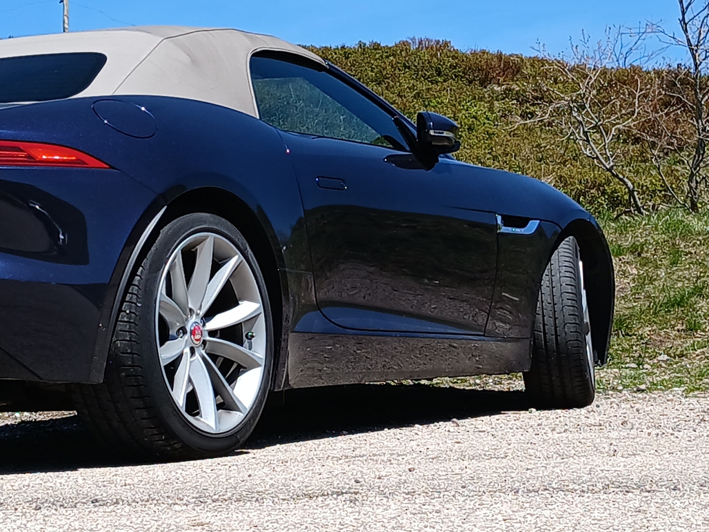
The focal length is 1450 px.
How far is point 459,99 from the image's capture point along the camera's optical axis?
2423 cm

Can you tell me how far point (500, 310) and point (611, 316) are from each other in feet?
3.82

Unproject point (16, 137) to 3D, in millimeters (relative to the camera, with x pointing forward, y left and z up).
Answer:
(3769, 889, 337)

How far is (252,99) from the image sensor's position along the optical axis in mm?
4823

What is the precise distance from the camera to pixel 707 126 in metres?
16.3

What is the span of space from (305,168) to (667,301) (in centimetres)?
569

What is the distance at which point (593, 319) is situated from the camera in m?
6.77

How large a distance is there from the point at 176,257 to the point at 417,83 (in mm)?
21229

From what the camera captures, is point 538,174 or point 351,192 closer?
point 351,192

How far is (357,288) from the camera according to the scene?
490 centimetres

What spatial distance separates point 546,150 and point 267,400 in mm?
17723

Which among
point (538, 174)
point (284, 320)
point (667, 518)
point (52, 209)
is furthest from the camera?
point (538, 174)

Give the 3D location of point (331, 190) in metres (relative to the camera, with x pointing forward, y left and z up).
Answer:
(4.81, 0.08, 0.25)

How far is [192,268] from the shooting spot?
4.27 meters

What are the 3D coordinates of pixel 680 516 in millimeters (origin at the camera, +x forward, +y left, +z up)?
(3069, -674, -517)

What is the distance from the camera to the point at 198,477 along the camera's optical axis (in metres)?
3.84

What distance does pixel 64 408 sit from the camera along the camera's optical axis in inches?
158

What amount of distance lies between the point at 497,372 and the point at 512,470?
5.91 feet

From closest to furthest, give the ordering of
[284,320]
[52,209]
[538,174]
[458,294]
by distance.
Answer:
[52,209] → [284,320] → [458,294] → [538,174]

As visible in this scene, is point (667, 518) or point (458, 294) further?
point (458, 294)

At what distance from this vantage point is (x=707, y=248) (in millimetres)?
11569

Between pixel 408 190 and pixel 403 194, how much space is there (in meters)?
0.05

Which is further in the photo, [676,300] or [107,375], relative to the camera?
[676,300]
